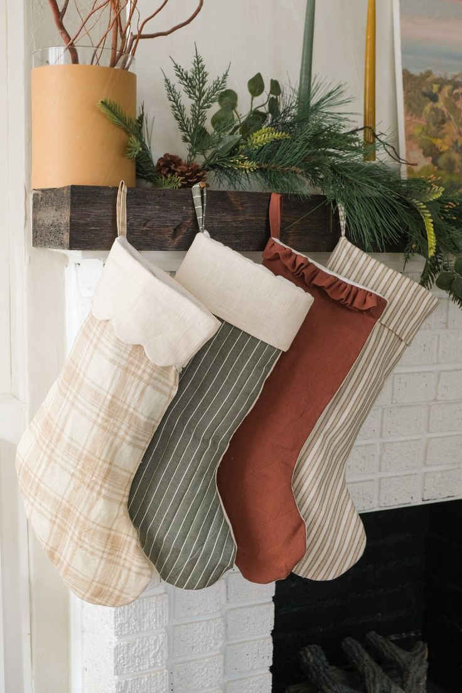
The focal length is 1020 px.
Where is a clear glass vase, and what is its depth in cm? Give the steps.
Pixel: (82, 57)
Edges: (33, 54), (134, 59)
Size in pixels = √((134 − 33)² + (59 − 54)²) = 101 px
True size ≈ 13.6 cm
Distance = focal length × true size ÷ size in pixels = 1020 × 13.6 ÷ 101 = 137.3 cm
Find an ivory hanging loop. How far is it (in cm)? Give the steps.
Pixel: (122, 210)
Edges: (122, 180), (122, 236)
Size in pixels = 236 − 180 = 56 px
True size ≈ 7.4 cm
Distance = focal length × true size ÷ size in pixels = 1020 × 7.4 ÷ 56 = 134.8 cm
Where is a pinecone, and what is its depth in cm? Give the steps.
Pixel: (181, 170)
Edges: (158, 161), (204, 179)
Size in pixels = √((204 − 158)² + (179 − 161)²) = 49 px
True size ≈ 7.0 cm
Distance = focal length × true size ÷ size in pixels = 1020 × 7.0 ÷ 49 = 145.7 cm
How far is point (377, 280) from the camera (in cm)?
144.7
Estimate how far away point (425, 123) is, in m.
1.667
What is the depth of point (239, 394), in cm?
131.5
